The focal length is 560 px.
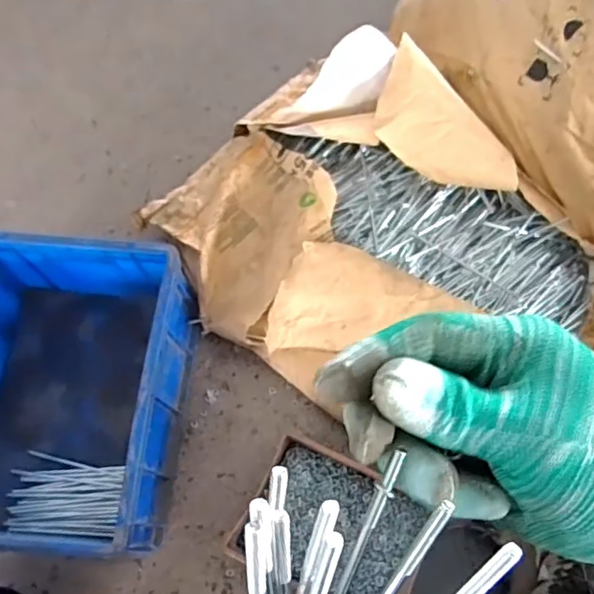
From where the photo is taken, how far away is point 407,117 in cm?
81.2

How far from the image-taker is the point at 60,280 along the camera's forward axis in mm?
891

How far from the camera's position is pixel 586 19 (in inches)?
30.77

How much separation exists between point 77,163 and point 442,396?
961 millimetres

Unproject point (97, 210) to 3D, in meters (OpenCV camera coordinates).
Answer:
(-0.313, -0.127, 1.000)

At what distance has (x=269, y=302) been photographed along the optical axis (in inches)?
31.40

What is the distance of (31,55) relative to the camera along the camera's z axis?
1160mm

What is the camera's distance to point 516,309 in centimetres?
81.2

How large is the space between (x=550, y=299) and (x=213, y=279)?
1.660 feet

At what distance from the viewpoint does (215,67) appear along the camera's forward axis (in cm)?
111.4

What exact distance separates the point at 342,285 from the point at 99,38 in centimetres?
74.1

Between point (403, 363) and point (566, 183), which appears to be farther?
point (566, 183)

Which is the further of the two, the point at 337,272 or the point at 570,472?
the point at 337,272

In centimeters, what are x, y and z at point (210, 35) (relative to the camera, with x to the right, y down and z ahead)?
(-15.2, -49.0, 121.6)

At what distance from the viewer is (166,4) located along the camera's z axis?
122.6cm

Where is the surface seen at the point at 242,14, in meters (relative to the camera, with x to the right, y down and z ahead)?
(-0.089, -0.536, 1.226)

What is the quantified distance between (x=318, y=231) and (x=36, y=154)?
1.721 feet

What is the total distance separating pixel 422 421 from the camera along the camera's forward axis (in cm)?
19.6

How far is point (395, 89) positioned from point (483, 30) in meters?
0.175

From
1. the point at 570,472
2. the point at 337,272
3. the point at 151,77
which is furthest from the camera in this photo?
the point at 151,77

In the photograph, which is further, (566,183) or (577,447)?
(566,183)

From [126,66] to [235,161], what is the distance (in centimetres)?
37.1

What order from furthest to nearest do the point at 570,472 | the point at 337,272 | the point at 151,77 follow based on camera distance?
1. the point at 151,77
2. the point at 337,272
3. the point at 570,472
